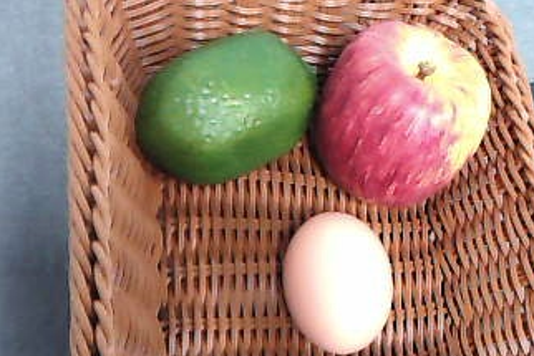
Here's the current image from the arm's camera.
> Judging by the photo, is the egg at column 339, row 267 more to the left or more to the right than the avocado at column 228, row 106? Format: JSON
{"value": "right"}
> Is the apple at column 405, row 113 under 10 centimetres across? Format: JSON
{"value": true}
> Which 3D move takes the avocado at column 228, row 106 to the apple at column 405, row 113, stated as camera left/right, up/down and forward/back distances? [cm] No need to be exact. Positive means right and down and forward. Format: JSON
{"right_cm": 7, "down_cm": 0, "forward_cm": 0}
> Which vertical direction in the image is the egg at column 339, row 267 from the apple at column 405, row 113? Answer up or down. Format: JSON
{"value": "down"}
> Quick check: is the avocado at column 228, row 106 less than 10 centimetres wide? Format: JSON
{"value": true}
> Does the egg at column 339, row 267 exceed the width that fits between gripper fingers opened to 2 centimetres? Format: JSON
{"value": true}
